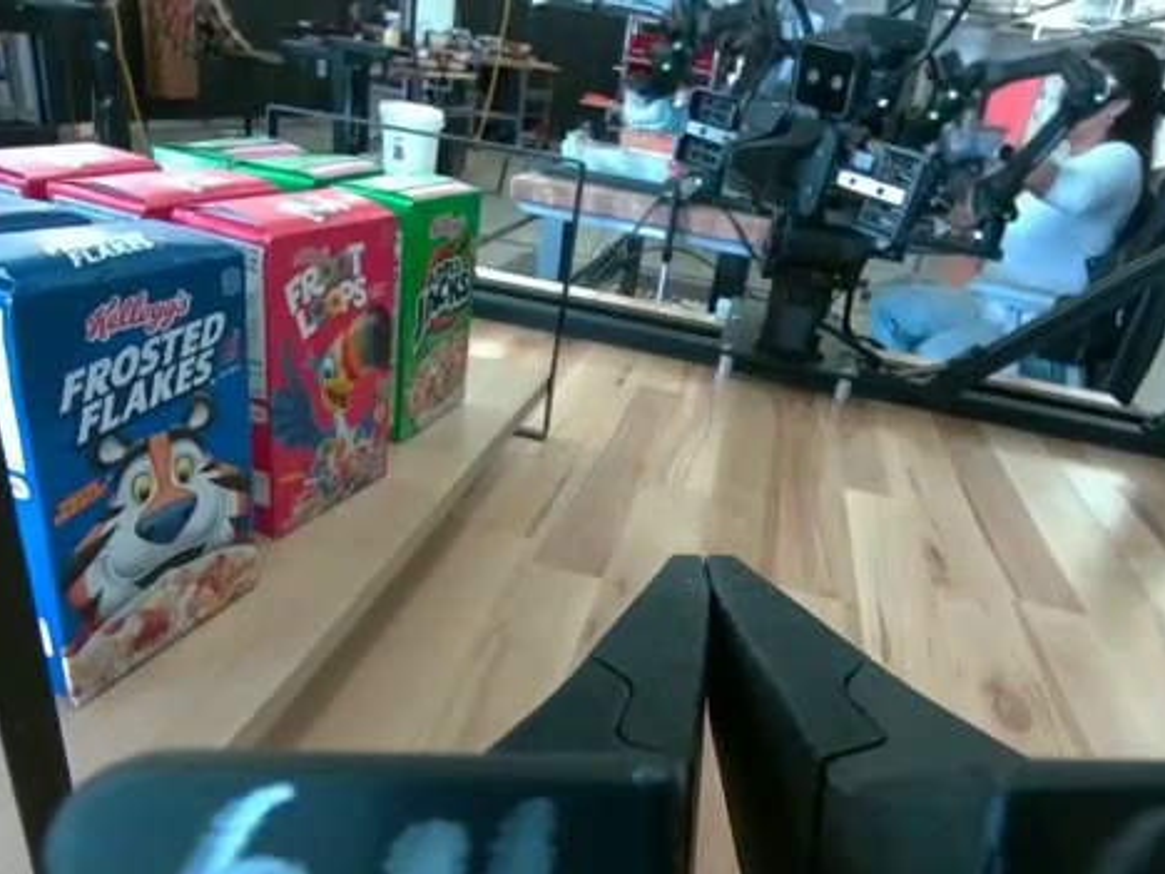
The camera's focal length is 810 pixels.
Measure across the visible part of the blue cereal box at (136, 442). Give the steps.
Real span ≈ 12.6 cm
Endpoints: (45, 230), (210, 614)
Apparent span = √((210 - 45)² + (614 - 230)²) = 418 px
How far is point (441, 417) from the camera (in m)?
0.447
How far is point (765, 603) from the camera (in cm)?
8.8
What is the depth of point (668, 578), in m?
0.097
